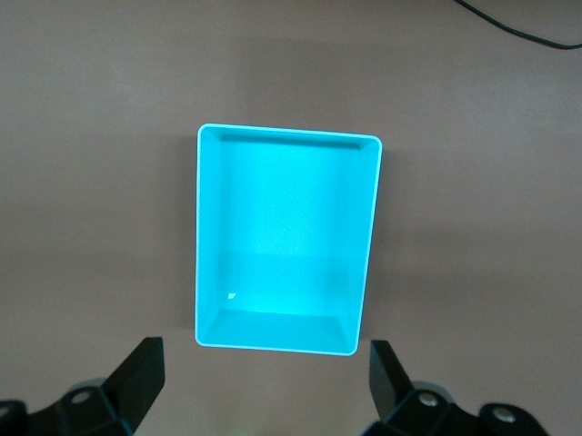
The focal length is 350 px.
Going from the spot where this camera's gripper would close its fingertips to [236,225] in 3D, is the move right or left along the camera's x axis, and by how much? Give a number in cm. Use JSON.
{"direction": "left", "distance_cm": 8.2}

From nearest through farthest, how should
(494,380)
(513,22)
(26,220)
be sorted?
(513,22) < (26,220) < (494,380)

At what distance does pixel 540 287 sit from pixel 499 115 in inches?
11.99

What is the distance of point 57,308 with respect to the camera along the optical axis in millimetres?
618

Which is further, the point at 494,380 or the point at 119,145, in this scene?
the point at 494,380

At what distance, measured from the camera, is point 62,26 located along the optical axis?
1.718 feet

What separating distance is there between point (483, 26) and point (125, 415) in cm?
63.4

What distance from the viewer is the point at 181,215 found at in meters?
0.582

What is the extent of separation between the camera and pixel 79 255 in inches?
23.53

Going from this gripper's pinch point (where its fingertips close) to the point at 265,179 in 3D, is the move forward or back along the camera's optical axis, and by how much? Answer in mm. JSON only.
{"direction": "forward", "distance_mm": 404}

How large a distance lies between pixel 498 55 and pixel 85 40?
627mm

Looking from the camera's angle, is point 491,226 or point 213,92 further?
point 491,226

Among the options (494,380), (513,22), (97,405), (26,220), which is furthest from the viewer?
(494,380)

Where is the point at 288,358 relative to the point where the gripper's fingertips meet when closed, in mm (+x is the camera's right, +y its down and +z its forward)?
(3, 192, 471)

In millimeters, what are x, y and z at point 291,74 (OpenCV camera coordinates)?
(-3, -222, 535)

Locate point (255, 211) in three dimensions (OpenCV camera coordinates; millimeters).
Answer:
(-62, -14, 578)

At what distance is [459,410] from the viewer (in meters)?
0.106

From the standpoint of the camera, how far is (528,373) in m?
0.636

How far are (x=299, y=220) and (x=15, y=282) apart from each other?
1.664 ft

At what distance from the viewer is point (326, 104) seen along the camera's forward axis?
0.544 metres

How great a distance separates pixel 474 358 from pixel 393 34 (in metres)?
0.567

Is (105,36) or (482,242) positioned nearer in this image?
(105,36)

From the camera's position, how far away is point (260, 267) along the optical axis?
1.961 feet

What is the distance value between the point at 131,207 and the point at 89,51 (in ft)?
0.805

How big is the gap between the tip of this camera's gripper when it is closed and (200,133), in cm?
35.9

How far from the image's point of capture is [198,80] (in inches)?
21.18

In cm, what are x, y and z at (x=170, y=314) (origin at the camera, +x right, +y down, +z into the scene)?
(-21.7, 16.9, 61.9)
